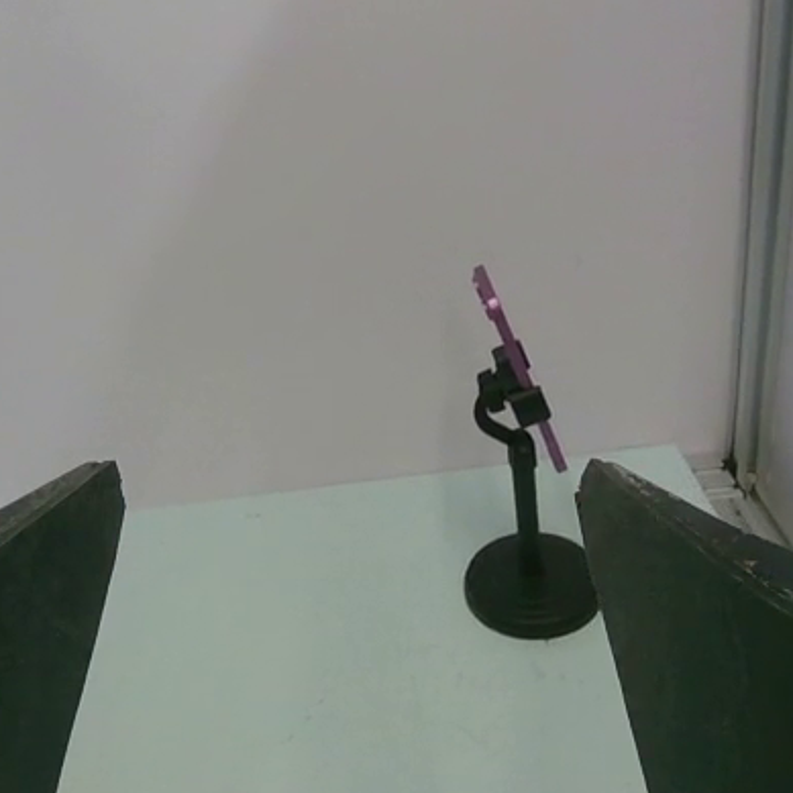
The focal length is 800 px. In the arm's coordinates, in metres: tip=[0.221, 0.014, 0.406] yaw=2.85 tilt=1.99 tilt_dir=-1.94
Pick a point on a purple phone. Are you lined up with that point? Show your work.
Purple phone: at (482, 282)
Where the gripper would land if lowered straight down: below the image
Gap right in the image ~ 0.065 m
Gap up in the image ~ 0.372 m
Image right, in the arm's axes = (cos(yaw), sin(yaw)) = (cos(2.85), sin(2.85)) = (-0.958, 0.287)
Image up, in the arm's axes = (-sin(yaw), cos(yaw)) = (-0.287, -0.958)
Move = gap right * image right + gap up * image up = 0.065 * (-0.958, 0.287) + 0.372 * (-0.287, -0.958) = (-0.169, -0.338) m
Target = tip + move = (0.221, 0.014) + (-0.169, -0.338) = (0.052, -0.324) m
Distance to move = sqrt((-0.169)**2 + (-0.338)**2) = 0.378 m
Lined up (within 0.02 m)? 0.378 >= 0.02, so no
